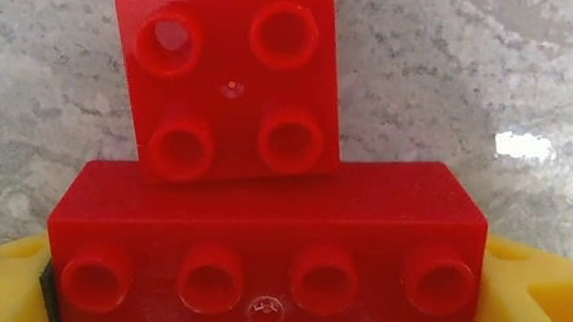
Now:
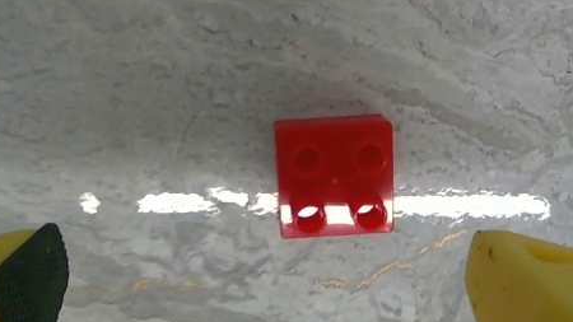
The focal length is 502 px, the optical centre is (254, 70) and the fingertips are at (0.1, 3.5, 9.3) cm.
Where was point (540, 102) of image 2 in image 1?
out of view
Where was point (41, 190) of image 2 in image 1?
out of view
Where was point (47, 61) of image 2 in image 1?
out of view
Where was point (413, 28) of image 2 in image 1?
out of view
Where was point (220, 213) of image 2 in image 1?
[52, 124]
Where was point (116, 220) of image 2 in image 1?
out of view
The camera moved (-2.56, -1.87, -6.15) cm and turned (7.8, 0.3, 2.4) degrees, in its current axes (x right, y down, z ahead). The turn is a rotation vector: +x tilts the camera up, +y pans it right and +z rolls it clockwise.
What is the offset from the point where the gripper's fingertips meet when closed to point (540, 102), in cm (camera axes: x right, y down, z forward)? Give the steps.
Match in image 1: out of view, so can't triangulate
Depth by eye ≈ 14.2 cm
Right of the camera = (x - centre x) · depth / focal length = (540 - 254) · 14.2 / 502 = 8.1 cm
Down from the camera = (y - centre y) · depth / focal length = (102 - 70) · 14.2 / 502 = 0.9 cm
From the fingertips = (right, down, depth) - fingertips = (8.1, 0.9, 14.2) - (0.1, 3.5, 9.3) = (8.0, -2.6, 4.9) cm
If I closed now, would that point be between the fingertips? no
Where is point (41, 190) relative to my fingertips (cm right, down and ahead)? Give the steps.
Match in image 1: out of view, so can't triangulate
Depth by eye ≈ 14.5 cm
Right of the camera = (x - centre x) · depth / focal length = (41 - 254) · 14.5 / 502 = -6.2 cm
Down from the camera = (y - centre y) · depth / focal length = (190 - 70) · 14.5 / 502 = 3.5 cm
From the fingertips = (right, down, depth) - fingertips = (-6.2, 3.5, 14.5) - (0.1, 3.5, 9.3) = (-6.3, 0.0, 5.2) cm
If I closed now, would that point be between the fingertips? no
